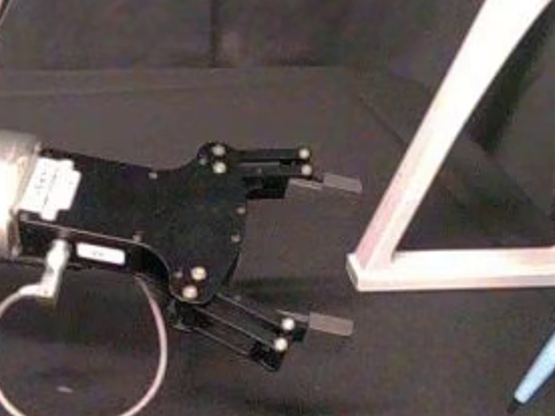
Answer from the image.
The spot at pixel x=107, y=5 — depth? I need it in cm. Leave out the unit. 72.7
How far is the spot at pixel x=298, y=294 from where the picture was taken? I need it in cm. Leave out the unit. 49.7
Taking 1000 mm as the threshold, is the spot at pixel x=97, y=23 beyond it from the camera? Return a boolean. False
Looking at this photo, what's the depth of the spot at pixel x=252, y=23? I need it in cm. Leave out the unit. 76.7
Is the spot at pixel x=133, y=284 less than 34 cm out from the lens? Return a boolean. False
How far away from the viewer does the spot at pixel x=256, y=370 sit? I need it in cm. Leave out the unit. 43.5
